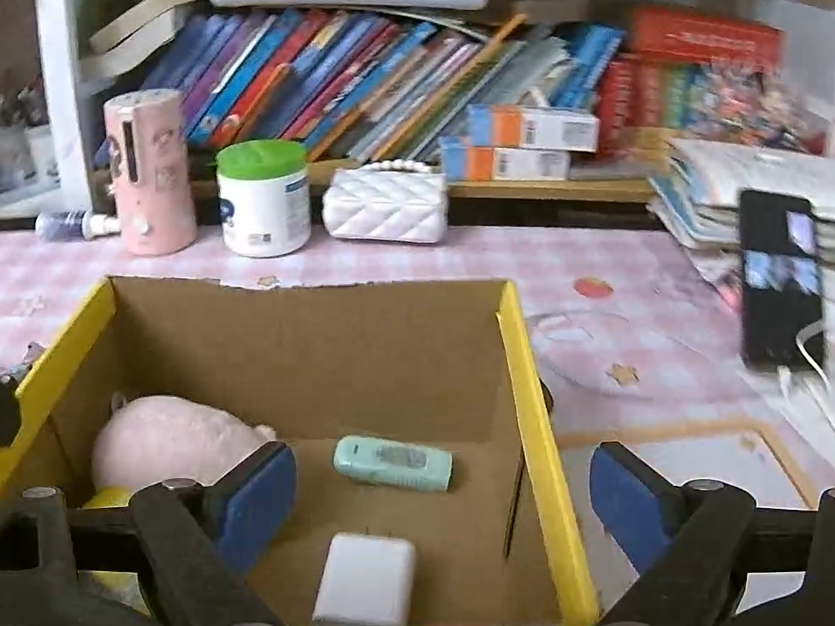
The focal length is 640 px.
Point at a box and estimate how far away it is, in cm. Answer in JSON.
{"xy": [540, 128], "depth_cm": 68.8}
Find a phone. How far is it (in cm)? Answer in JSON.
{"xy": [778, 229], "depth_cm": 48.5}
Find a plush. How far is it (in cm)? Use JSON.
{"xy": [151, 441], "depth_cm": 28.4}
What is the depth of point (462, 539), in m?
0.329
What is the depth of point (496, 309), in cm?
34.9
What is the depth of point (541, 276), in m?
0.600
